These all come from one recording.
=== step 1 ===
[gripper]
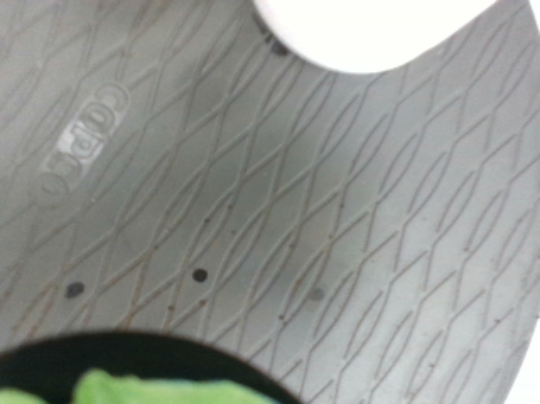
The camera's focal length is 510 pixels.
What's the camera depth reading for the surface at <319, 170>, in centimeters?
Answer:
about 14.3 cm
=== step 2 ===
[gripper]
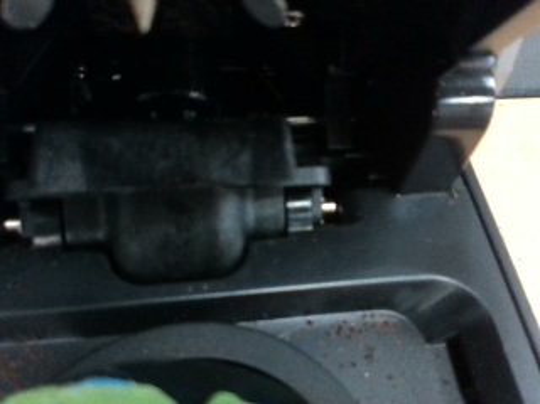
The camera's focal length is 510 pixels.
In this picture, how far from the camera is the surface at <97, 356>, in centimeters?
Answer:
about 7.9 cm
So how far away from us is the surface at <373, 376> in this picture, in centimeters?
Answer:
about 9.0 cm
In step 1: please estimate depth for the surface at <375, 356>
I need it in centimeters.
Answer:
about 14.1 cm
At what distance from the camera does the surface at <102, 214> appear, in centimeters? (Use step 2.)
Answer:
about 8.7 cm
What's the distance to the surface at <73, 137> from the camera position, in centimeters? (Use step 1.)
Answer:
about 13.3 cm
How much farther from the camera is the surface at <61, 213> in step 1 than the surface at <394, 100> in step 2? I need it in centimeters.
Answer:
3.6 cm
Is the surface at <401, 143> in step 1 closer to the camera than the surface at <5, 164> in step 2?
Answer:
no
